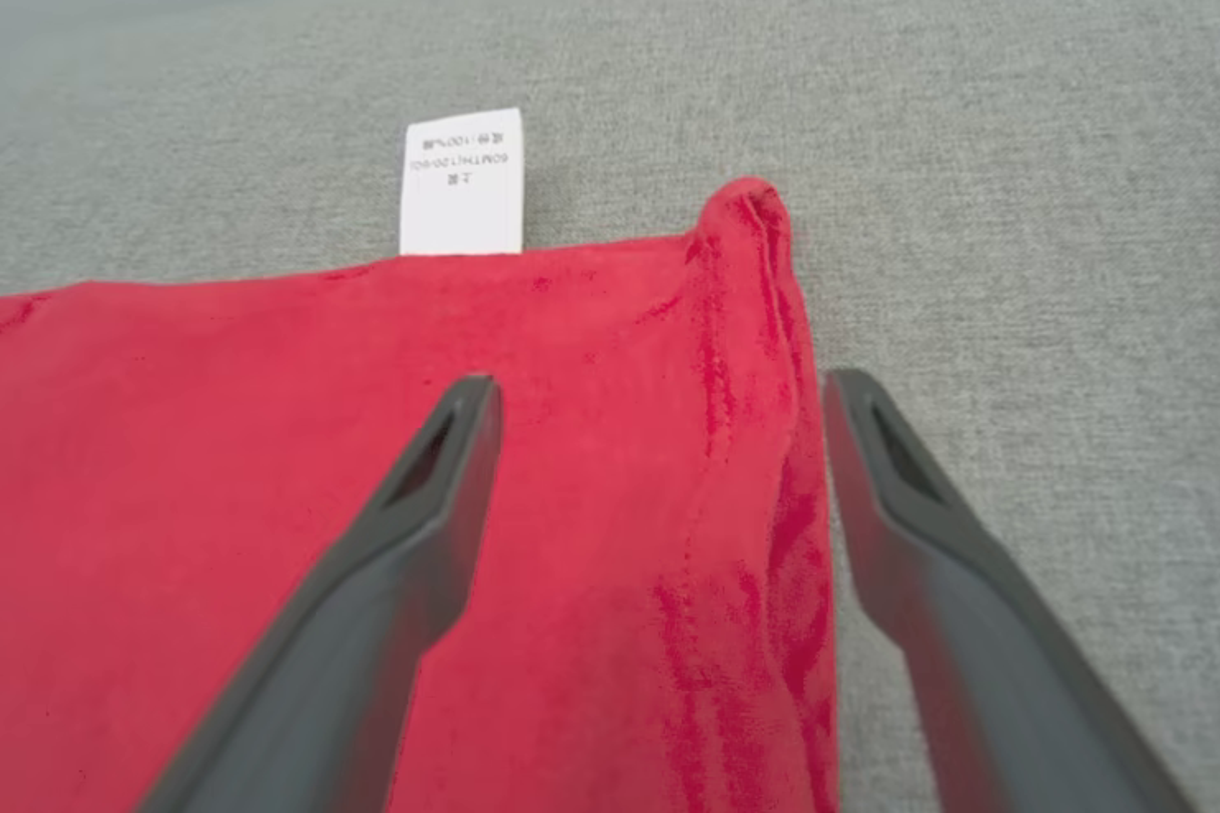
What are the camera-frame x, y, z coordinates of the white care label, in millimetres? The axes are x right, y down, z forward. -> (-37, -29, 172)
